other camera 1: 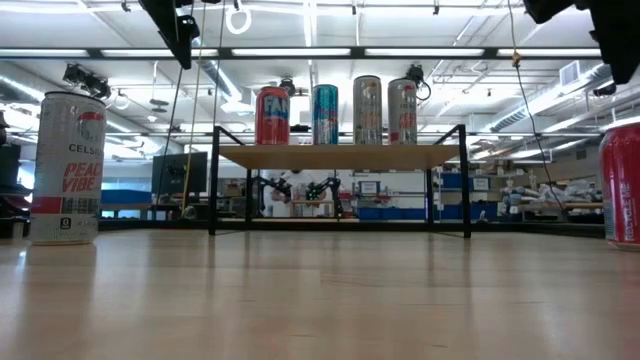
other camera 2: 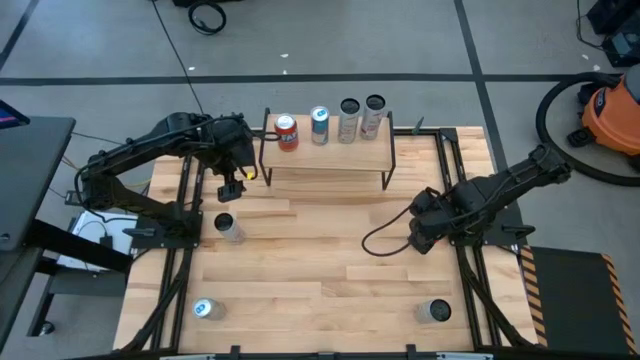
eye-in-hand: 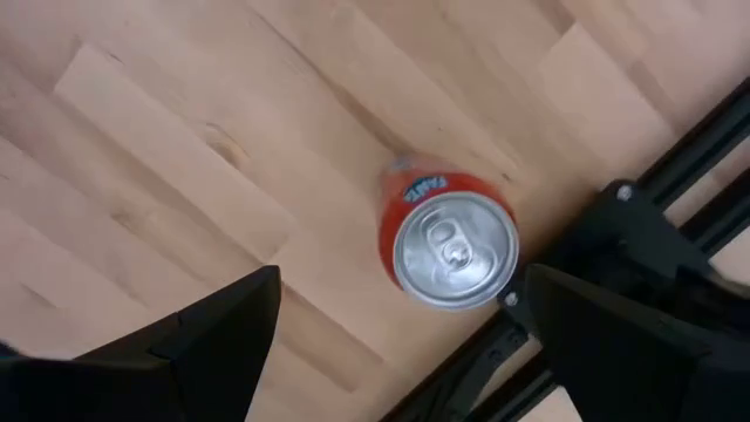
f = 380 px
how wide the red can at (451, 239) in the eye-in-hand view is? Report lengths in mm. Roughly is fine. around 60mm
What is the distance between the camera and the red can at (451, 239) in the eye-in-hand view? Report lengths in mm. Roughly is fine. around 156mm
